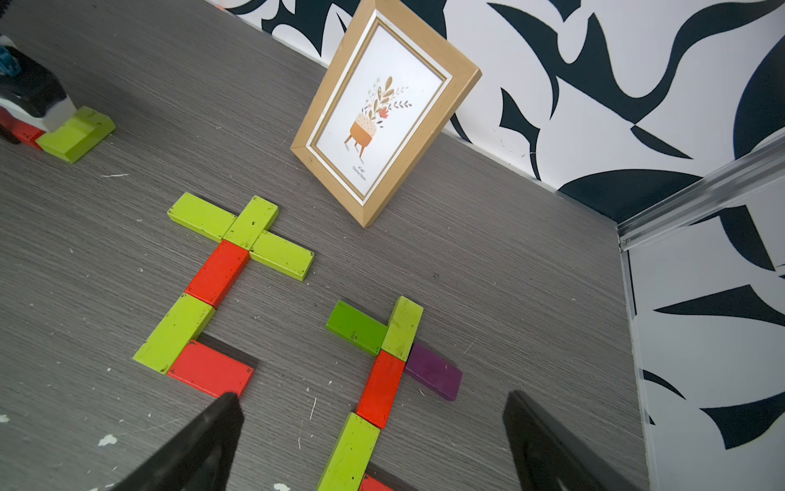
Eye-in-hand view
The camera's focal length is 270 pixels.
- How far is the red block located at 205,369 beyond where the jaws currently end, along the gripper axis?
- 10 cm.
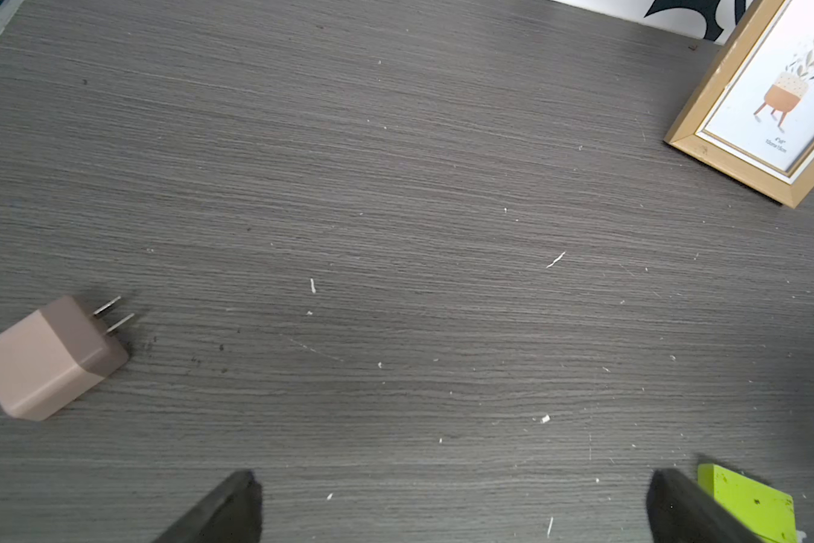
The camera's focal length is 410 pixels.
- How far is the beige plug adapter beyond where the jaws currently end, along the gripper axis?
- 10 cm.
